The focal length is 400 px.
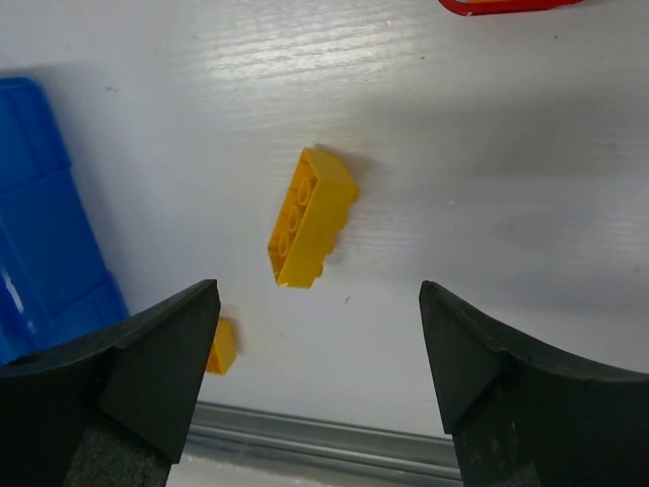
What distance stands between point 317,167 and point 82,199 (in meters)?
0.176

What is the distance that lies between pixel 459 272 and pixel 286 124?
11.9 cm

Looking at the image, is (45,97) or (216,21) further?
(45,97)

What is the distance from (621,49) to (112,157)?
0.261 metres

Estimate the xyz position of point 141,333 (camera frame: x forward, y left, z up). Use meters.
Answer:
(0.093, 0.045, -0.022)

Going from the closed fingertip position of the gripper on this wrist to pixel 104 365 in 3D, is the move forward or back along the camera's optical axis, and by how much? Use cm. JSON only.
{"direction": "back", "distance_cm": 7.2}

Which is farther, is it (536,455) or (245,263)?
(245,263)

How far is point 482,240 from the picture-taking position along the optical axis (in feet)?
0.658

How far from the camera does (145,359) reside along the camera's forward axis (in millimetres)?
93

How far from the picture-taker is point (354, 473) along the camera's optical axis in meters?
0.318

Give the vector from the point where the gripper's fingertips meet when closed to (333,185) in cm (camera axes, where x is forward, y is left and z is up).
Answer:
(2.6, -0.6, 4.3)

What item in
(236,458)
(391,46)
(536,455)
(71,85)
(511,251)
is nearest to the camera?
(536,455)

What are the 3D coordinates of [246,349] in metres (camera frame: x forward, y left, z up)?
(0.281, 0.061, -0.077)

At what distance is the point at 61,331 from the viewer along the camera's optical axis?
0.243 metres

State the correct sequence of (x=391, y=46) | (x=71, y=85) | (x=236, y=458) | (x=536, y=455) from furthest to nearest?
1. (x=236, y=458)
2. (x=71, y=85)
3. (x=391, y=46)
4. (x=536, y=455)

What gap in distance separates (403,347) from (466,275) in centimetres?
6.4

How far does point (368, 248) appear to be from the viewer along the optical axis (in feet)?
0.719

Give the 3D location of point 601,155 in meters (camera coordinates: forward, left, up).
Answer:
(0.169, -0.116, 0.037)

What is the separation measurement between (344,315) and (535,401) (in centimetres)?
18.3

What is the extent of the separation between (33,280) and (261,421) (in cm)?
19.2

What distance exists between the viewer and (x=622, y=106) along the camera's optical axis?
16.0 centimetres

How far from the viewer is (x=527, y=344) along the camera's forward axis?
0.288ft

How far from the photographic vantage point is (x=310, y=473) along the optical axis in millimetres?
326

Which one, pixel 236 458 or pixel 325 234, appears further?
pixel 236 458

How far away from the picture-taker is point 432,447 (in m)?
0.287

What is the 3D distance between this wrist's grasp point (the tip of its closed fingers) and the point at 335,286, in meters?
0.088

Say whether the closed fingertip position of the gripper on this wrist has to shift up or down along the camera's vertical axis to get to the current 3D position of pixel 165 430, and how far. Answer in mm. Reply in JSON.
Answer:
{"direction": "down", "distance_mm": 31}
